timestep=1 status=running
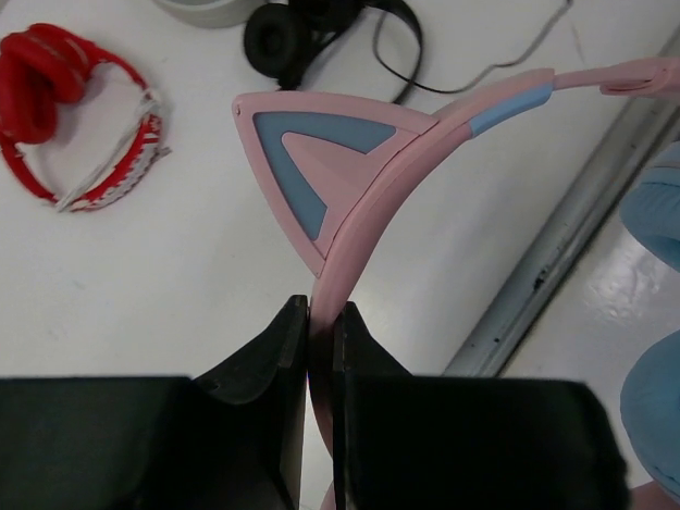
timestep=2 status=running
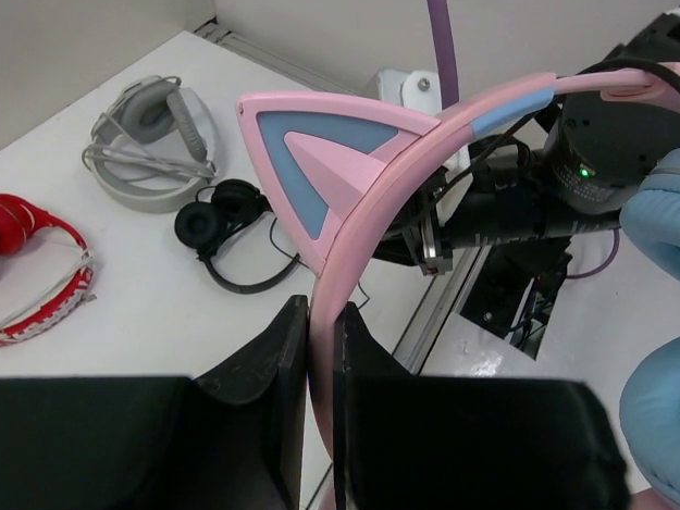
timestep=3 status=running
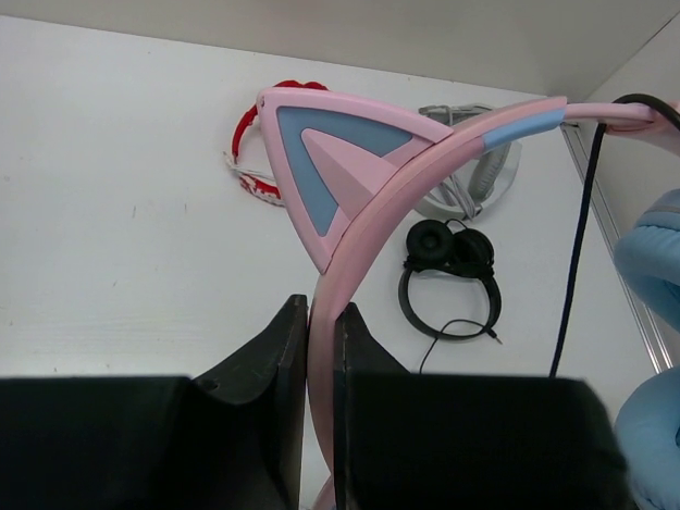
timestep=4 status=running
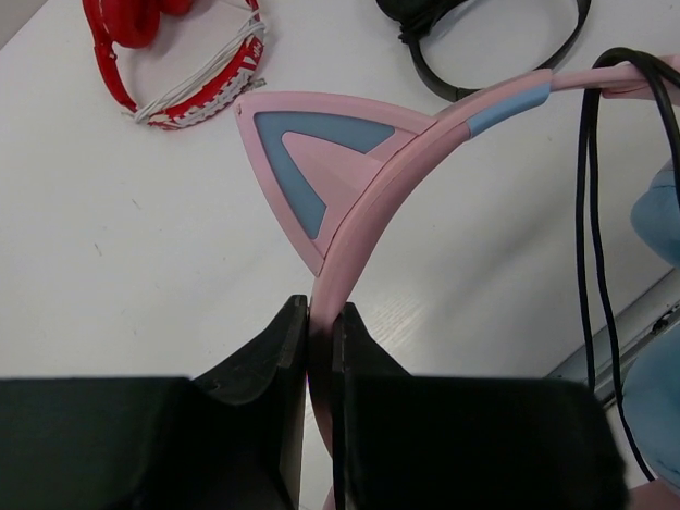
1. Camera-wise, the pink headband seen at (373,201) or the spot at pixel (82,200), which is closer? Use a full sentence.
The pink headband seen at (373,201) and the spot at pixel (82,200) differ in depth, and the closer of them is the pink headband seen at (373,201).
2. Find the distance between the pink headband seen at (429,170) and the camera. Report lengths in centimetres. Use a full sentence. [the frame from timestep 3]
The scene depth at the pink headband seen at (429,170) is 10.9 centimetres.
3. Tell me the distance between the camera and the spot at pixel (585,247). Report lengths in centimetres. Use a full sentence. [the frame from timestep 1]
The estimated depth of the spot at pixel (585,247) from the camera is 39.3 centimetres.
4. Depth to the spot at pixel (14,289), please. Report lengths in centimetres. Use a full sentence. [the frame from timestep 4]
The z-distance from the camera to the spot at pixel (14,289) is 47.1 centimetres.
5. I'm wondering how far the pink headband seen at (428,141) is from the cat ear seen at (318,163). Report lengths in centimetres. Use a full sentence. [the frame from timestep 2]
The cat ear seen at (318,163) and the pink headband seen at (428,141) sit about 2.8 centimetres from each other.
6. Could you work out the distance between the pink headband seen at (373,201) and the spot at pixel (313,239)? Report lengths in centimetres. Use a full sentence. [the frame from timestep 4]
As the crow flies, the pink headband seen at (373,201) to the spot at pixel (313,239) is 2.0 centimetres.
